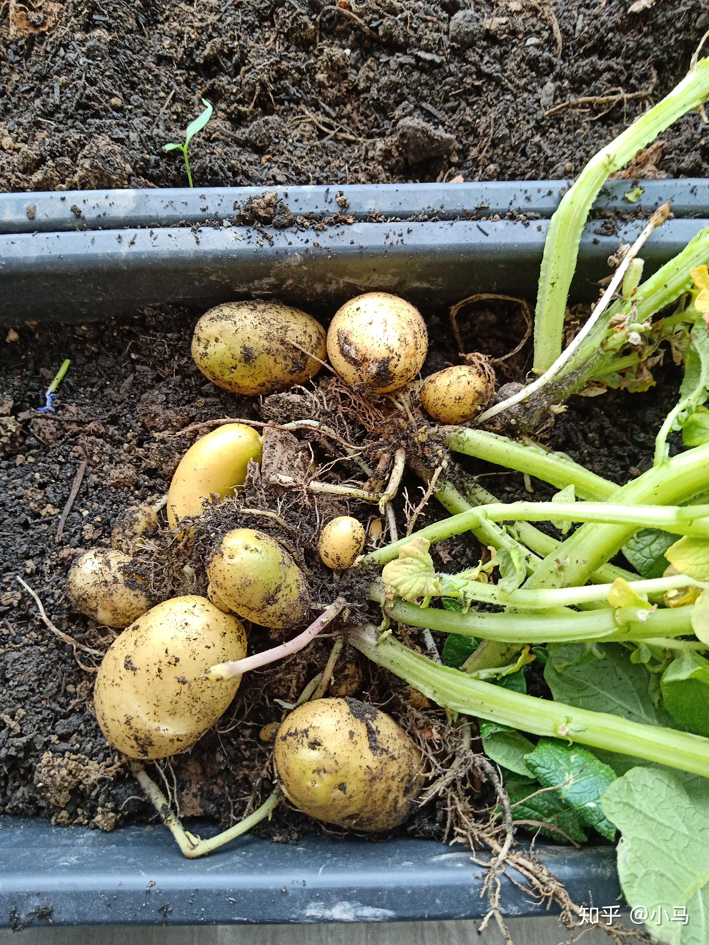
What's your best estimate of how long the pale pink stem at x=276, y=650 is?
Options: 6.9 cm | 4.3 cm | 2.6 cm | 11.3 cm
6.9 cm
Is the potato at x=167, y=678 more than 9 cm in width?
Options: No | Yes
No
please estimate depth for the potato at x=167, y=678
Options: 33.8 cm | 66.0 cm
33.8 cm
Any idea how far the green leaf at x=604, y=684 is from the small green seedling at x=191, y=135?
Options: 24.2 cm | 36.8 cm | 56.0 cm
36.8 cm
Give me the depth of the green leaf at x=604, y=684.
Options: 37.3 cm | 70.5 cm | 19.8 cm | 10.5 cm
37.3 cm
